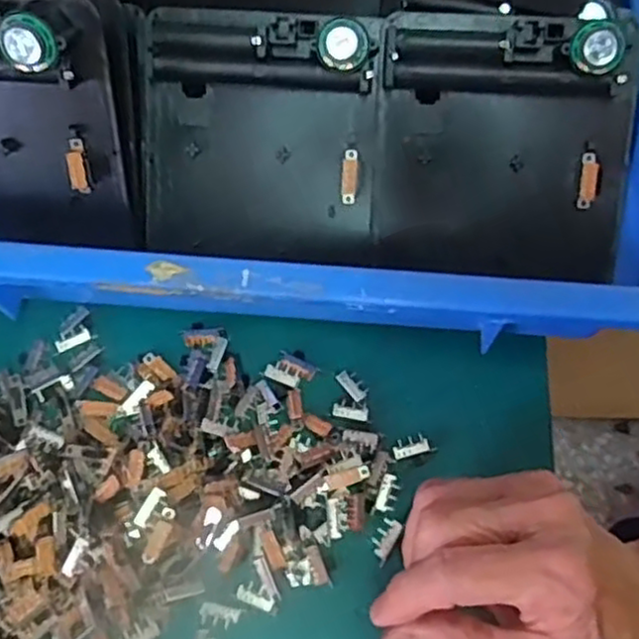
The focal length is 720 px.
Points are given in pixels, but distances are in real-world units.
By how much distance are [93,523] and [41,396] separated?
0.07 metres

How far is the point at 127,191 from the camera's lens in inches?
12.41

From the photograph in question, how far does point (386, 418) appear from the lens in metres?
0.33

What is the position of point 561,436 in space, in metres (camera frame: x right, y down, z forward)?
(0.374, 0.179, 1.100)

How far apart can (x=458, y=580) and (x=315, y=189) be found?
177 millimetres

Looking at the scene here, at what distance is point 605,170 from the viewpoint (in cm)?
31.1

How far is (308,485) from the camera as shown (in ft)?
1.04

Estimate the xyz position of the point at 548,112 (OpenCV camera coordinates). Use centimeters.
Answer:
(9.8, -8.8, 30.3)

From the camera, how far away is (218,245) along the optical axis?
0.34 metres

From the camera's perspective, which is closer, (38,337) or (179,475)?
(179,475)

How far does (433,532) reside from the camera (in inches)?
10.74

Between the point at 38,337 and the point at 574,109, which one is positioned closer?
the point at 574,109

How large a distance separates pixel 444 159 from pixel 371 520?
0.16m

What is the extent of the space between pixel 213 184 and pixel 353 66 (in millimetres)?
83

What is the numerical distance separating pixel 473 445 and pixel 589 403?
94.9 cm

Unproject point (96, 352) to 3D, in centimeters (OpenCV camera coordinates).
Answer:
(-10.5, 1.5, 35.0)

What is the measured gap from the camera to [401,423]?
33.3cm

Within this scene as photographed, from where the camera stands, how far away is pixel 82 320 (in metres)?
0.36

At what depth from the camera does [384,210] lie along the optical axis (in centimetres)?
33.0

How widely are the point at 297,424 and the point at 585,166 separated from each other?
170 millimetres
